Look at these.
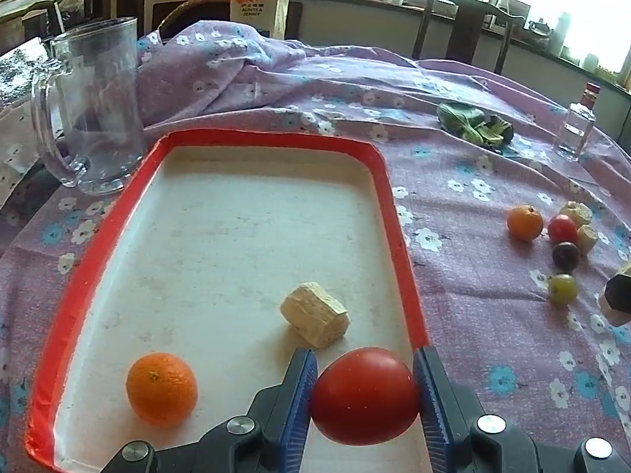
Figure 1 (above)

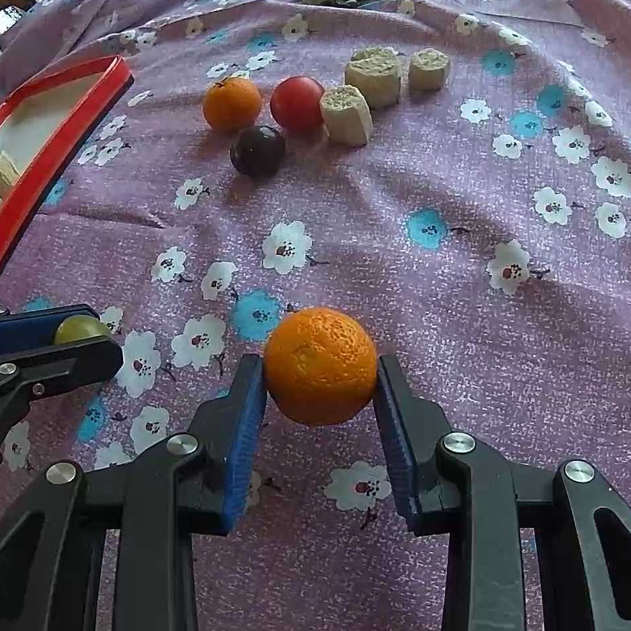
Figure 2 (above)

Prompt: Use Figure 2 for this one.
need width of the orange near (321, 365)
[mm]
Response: Approx. 32 mm.

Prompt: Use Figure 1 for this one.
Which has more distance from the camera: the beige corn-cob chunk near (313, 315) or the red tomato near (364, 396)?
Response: The beige corn-cob chunk.

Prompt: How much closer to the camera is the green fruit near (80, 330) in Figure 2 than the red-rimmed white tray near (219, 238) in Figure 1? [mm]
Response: 100 mm.

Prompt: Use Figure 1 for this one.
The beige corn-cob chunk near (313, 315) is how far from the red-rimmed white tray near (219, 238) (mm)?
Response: Approx. 108 mm.

